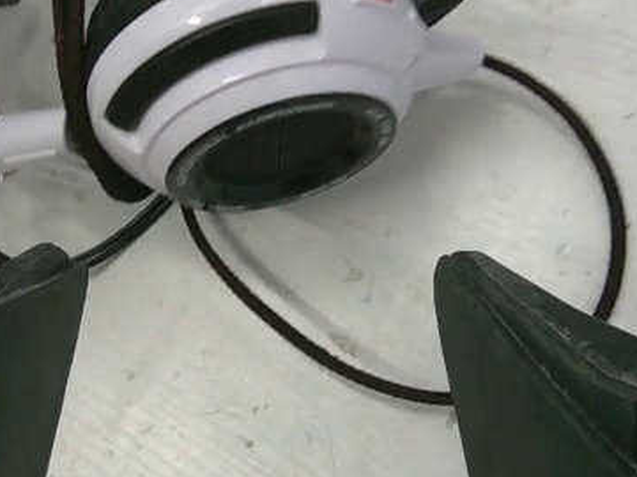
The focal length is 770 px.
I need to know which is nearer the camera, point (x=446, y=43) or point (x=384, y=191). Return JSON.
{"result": "point (x=446, y=43)"}
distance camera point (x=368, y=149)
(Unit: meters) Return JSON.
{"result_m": 0.22}
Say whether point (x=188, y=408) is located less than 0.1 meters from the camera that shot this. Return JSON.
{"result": false}
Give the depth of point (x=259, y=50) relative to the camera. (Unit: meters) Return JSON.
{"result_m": 0.18}
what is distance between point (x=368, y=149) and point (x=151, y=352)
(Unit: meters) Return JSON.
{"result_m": 0.12}
